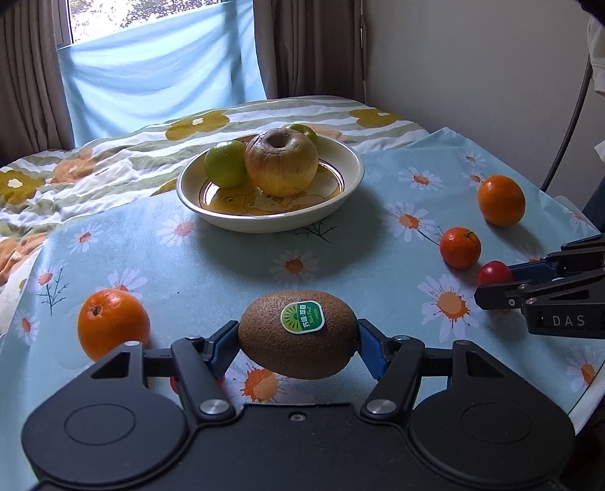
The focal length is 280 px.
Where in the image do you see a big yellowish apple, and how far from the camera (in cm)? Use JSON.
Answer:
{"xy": [282, 162], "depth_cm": 23.9}

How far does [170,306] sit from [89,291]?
0.326ft

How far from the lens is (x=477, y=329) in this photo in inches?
6.98

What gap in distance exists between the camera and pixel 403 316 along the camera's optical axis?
191 millimetres

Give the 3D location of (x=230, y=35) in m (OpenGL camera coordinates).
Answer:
(-0.355, 1.189, -1.086)

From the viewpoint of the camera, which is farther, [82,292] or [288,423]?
[82,292]

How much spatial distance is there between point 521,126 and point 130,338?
1.013m

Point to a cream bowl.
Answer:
[352, 178]

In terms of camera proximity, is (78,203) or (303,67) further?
(303,67)

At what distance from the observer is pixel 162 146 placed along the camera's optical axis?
0.862 m

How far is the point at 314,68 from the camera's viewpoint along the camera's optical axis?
4.034ft

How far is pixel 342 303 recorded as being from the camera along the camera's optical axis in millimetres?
139

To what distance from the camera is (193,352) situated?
9.1cm

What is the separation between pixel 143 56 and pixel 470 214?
5.181 ft

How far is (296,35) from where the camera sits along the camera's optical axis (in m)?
1.069

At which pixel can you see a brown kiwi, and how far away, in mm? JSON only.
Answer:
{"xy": [299, 334], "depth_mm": 124}

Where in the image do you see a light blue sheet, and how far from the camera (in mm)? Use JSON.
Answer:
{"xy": [159, 72], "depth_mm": 1087}

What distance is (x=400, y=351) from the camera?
9.2 centimetres

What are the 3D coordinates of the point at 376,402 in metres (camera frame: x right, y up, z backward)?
(0.020, -0.035, -0.063)

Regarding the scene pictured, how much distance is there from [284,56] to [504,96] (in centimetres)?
106.9

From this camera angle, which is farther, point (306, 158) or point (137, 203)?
point (137, 203)
